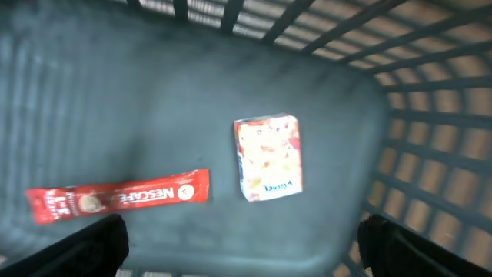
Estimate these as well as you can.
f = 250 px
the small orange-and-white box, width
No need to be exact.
around 6 centimeters
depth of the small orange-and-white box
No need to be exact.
around 23 centimeters
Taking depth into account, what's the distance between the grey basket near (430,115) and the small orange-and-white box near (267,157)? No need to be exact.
around 14 centimeters
